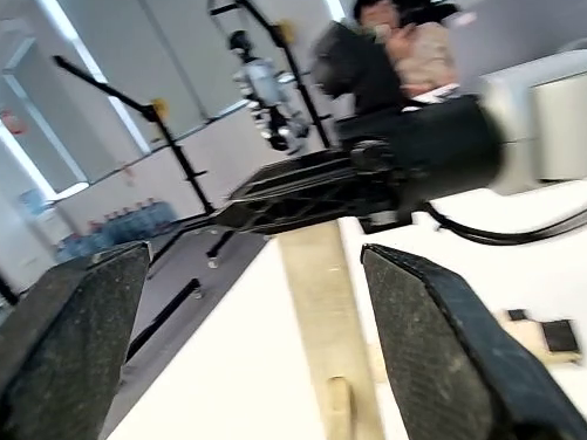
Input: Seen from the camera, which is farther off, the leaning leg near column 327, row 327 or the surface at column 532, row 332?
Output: That would be the surface at column 532, row 332.
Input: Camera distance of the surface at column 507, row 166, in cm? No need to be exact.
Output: Somewhere near 17 centimetres.
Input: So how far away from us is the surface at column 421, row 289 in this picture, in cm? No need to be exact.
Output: That's 7 centimetres.
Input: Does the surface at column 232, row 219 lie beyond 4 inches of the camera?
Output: yes
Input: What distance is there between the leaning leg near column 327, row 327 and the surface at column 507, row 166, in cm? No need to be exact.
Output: My estimate is 11 centimetres.
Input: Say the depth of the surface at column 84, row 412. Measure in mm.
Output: Its depth is about 63 millimetres.
